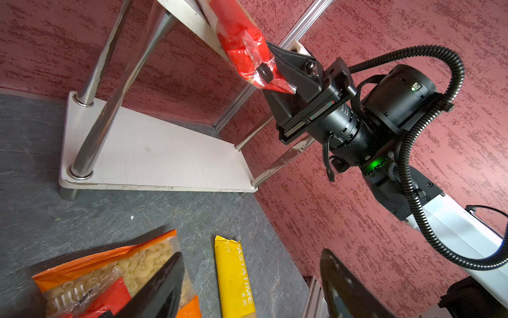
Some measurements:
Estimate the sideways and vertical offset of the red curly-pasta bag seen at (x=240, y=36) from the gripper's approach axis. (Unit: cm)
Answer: Move 0.7 cm left and 10.5 cm up.
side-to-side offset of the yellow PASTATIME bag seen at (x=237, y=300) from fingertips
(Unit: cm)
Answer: 3.0 cm left or so.
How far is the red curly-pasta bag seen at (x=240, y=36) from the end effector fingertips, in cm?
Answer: roughly 15.2 cm
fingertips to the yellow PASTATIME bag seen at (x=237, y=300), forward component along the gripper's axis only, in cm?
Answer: 15.5 cm.
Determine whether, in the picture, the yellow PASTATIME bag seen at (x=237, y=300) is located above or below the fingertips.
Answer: In the picture, the yellow PASTATIME bag seen at (x=237, y=300) is below the fingertips.
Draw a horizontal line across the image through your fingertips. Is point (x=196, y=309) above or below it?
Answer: In the image, point (x=196, y=309) is below the fingertips.
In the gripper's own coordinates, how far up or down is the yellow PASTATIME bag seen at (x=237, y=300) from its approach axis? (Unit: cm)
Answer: Shift 34.3 cm down.
